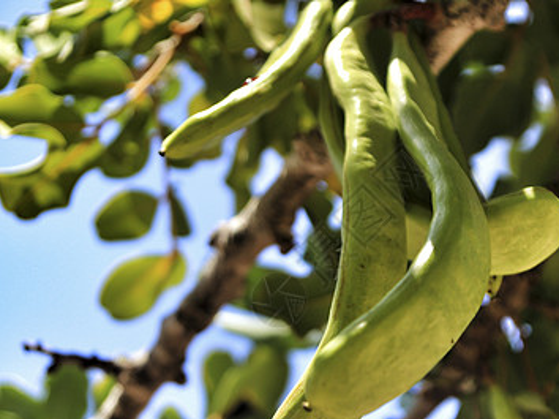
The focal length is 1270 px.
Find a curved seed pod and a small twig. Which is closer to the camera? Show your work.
Curved seed pod: pixel (359, 234), depth ≈ 36.7 cm
Small twig: pixel (75, 359), depth ≈ 57.5 cm
Depths: 36.7 < 57.5
Answer: curved seed pod
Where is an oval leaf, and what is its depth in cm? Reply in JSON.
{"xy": [141, 283], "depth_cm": 61.8}
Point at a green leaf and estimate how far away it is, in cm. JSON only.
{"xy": [48, 179], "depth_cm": 53.1}
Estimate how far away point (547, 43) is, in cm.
54.8
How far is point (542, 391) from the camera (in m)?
0.539
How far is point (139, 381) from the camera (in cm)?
60.9
